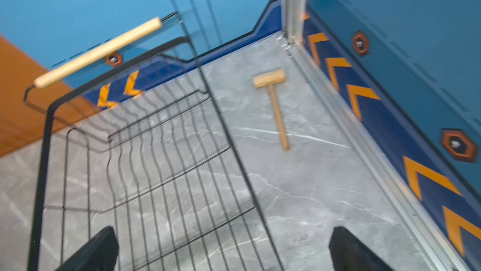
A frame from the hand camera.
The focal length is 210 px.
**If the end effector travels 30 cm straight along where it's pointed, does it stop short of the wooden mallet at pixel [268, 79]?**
Yes.

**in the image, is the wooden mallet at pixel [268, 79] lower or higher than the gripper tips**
Higher.

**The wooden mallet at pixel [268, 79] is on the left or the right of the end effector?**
right

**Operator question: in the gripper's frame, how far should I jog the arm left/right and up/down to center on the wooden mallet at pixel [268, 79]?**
10.1 cm right, 5.7 cm down.

